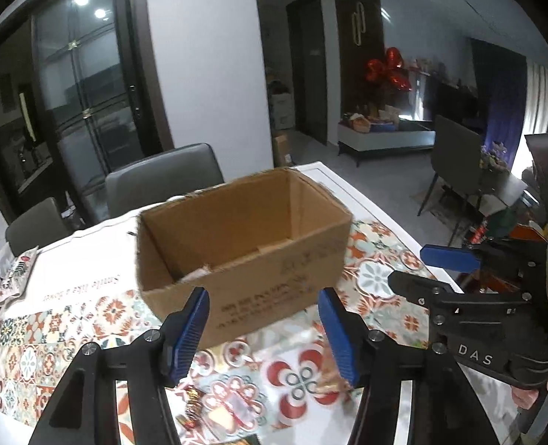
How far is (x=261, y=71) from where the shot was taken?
44.67 inches

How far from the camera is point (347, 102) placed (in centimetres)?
222.3

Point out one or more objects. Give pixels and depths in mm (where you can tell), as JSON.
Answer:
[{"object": "white snack bag", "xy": [16, 275]}, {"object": "clear packet", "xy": [237, 405]}, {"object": "open cardboard box", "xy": [266, 264], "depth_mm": 214}]

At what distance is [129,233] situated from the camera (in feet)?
1.630

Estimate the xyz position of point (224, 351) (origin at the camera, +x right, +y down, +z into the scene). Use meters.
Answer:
(-0.067, 0.178, 0.274)

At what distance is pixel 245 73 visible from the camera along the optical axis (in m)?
1.117

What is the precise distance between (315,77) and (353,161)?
4.009 ft

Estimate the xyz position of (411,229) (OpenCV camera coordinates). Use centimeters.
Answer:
(103.6, 4.2, 149.2)

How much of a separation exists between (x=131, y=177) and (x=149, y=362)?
67.7cm

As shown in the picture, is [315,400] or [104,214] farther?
[104,214]

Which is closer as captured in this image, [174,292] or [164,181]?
[174,292]

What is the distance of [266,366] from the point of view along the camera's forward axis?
25.6 centimetres

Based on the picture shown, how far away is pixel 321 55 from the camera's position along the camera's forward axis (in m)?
2.161

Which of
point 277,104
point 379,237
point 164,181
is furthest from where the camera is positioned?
point 277,104

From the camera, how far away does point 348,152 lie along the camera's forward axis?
8.032ft

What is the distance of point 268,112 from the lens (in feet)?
4.301

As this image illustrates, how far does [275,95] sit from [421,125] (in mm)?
2188

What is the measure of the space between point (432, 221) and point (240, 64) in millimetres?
1780
